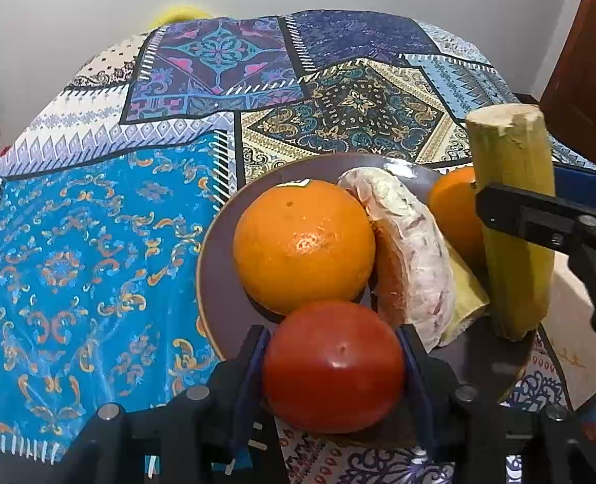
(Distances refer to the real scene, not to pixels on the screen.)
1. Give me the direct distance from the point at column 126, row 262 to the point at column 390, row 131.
roughly 0.248 metres
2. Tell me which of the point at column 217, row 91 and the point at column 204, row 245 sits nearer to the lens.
The point at column 204, row 245, I think.
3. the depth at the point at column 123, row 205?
About 0.214 metres.
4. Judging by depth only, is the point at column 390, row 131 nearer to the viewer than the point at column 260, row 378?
no
